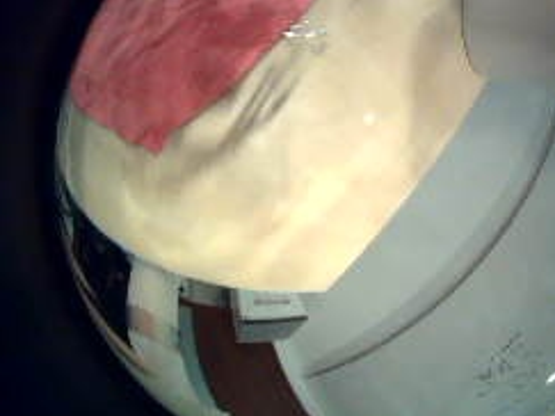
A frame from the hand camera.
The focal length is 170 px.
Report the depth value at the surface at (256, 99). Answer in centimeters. Roughly 13.8 cm.
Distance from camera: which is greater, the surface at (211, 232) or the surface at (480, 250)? The surface at (480, 250).
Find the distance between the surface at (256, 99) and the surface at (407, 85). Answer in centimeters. Roughly 17.0 cm.
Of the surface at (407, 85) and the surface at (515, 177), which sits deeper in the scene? The surface at (515, 177).
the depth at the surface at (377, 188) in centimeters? Roughly 21.6 cm.
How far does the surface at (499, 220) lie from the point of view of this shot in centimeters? Roughly 25.2 cm.
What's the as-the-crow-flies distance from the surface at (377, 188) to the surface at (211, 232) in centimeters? Roughly 23.0 cm.
